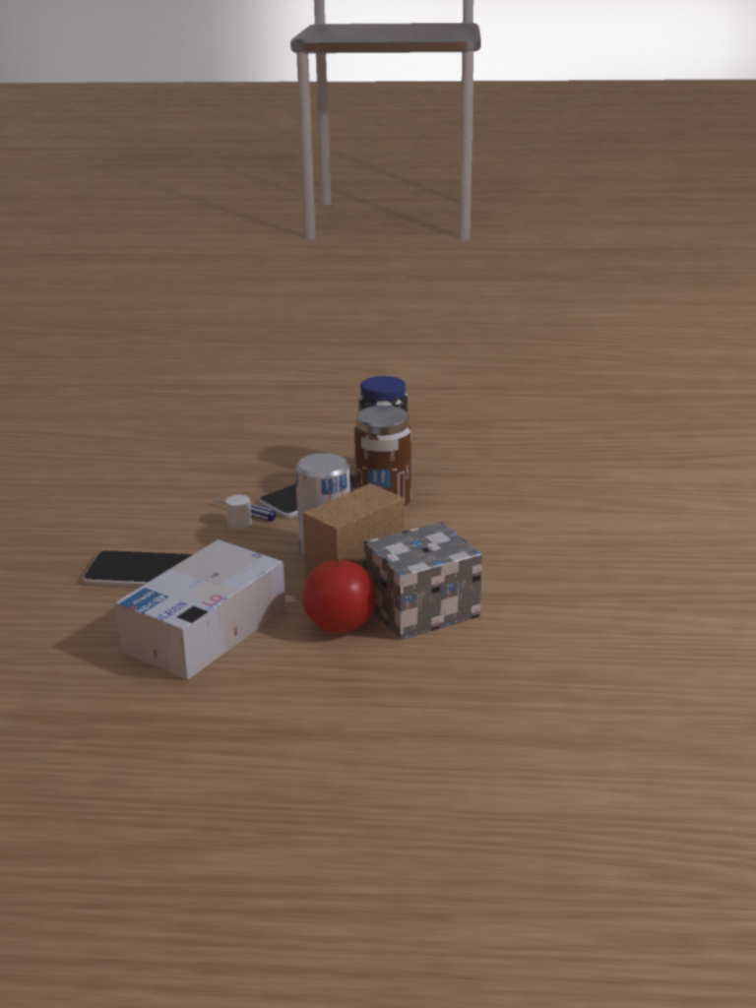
In this photo, of the box near <423, 579> and the jar near <384, 450>, the more distant one is the jar.
Point <346, 624> lies at roughly 1.30 m from the camera.
For point <418, 614> versus the screwdriver near <259, 512>, closer to the camera is point <418, 614>.
The estimated depth of point <140, 239> from the camera is 2.93 m.
The depth of point <345, 514> is 1.38 m.
From the viewpoint of this photo, point <230, 619> is 1.29 m away.
Point <435, 617> sits 1.33 m from the camera.
Point <387, 612> sits 1.34 m from the camera.
